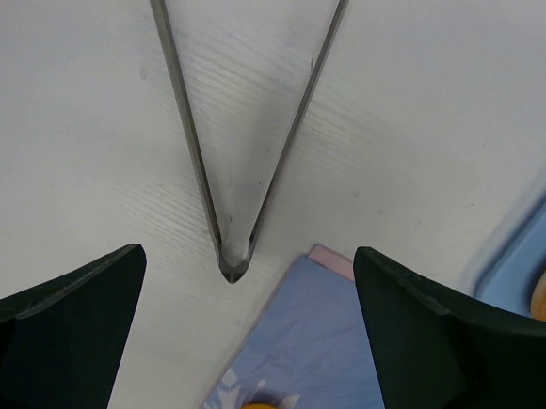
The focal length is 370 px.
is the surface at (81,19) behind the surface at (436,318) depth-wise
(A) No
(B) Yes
(B)
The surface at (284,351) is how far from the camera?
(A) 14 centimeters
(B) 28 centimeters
(B)
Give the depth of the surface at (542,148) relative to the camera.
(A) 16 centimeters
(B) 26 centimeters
(B)
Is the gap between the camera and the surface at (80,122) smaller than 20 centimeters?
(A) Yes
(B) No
(B)
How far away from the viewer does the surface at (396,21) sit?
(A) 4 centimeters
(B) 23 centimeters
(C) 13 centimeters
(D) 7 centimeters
(B)
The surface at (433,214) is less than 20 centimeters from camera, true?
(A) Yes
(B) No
(B)
